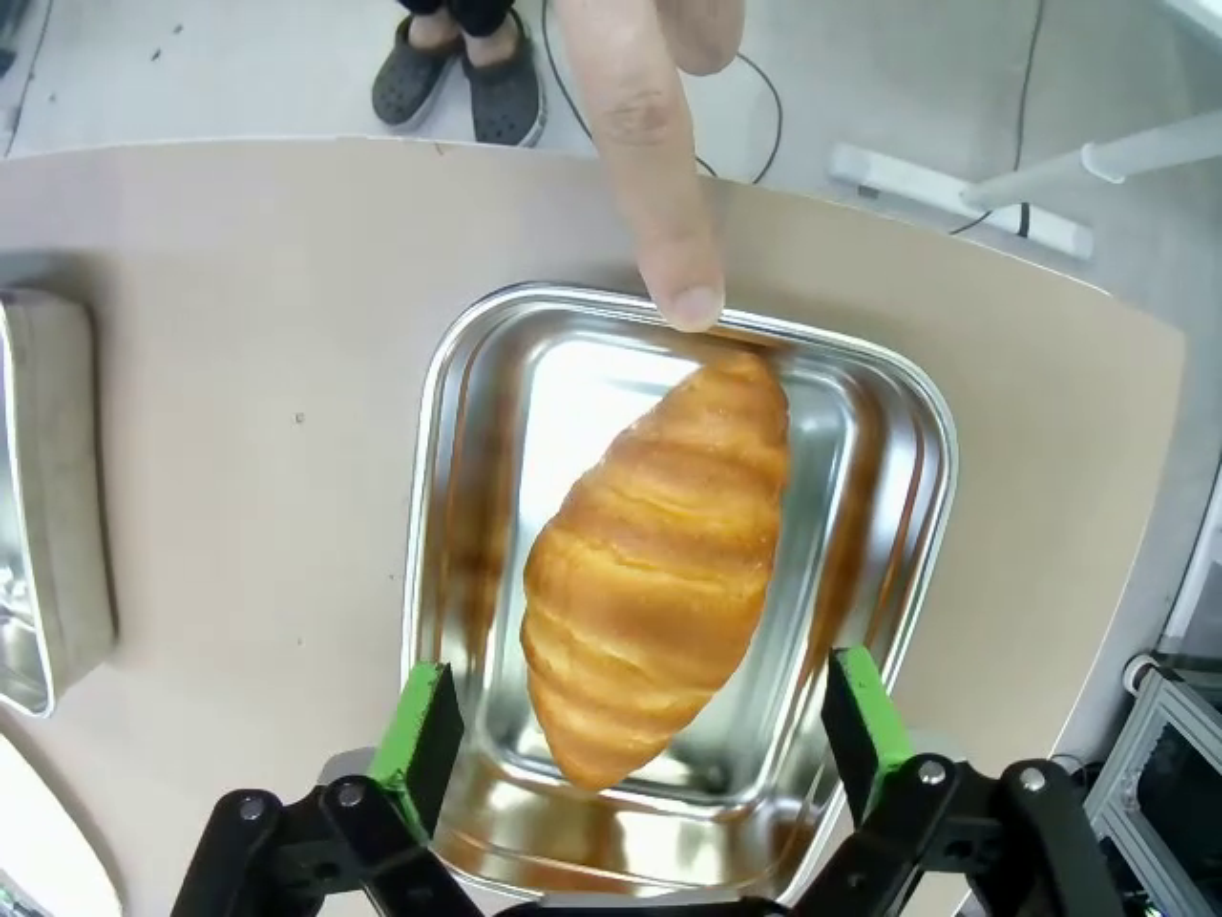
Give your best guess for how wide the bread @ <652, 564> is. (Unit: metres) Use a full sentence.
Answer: The bread @ <652, 564> is approximately 0.059 m in width.
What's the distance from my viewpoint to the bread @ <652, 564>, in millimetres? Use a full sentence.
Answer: The camera is separated from the bread @ <652, 564> by 160 mm.
